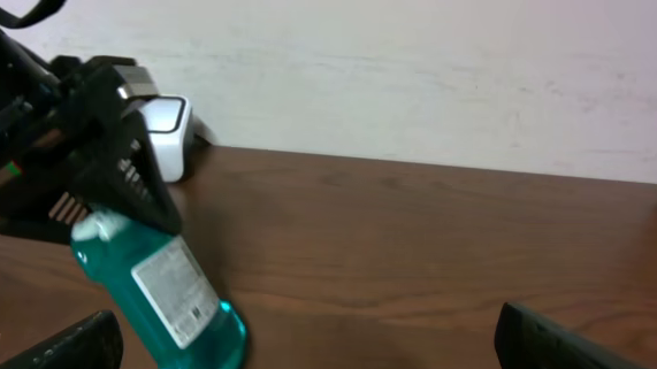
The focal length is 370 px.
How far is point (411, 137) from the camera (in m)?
0.563
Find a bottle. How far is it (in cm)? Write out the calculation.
Location: (137, 259)
Edges: (130, 322), (202, 274)
Size in the image = √((202 − 130)² + (322 − 274)²) = 87 px
Physical size ≈ 5.0 cm
Distance from the camera = focal length × physical size ÷ size in the image = 370 × 5.0 ÷ 87 = 21.3 cm
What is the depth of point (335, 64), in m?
0.523
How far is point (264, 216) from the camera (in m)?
0.437
